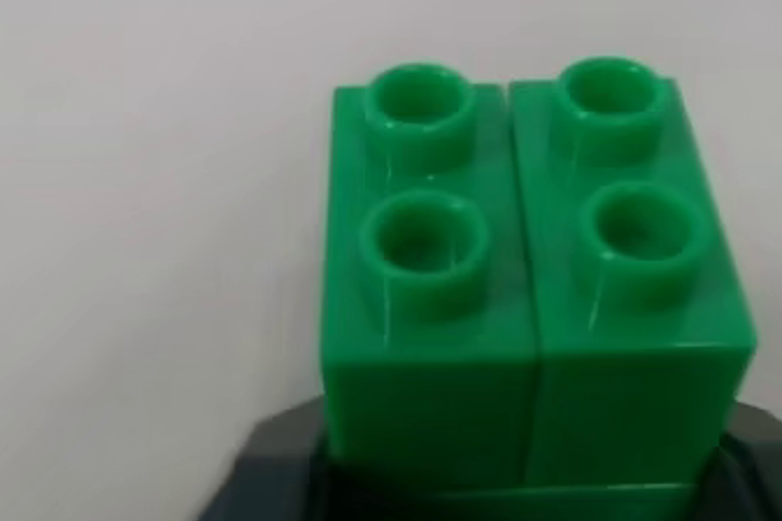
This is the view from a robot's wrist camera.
(1) Determine whether the green cube at pixel <641, 308> is wider than 3 centimeters. Yes or no?
Solution: No.
(2) The green cube at pixel <641, 308>: how long? Round it.
Solution: 4 centimeters.
